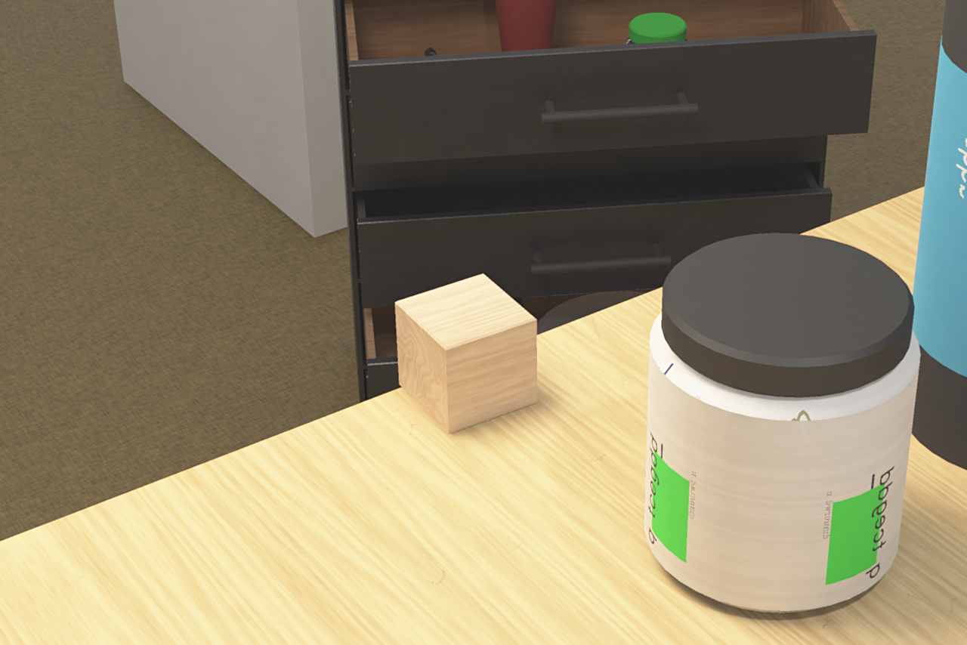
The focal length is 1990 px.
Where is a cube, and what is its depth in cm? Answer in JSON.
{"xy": [467, 353], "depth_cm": 75.3}
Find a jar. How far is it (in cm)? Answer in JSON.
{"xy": [780, 421], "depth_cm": 62.7}
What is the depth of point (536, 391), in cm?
78.1
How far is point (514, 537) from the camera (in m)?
0.71
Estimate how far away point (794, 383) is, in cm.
62.3
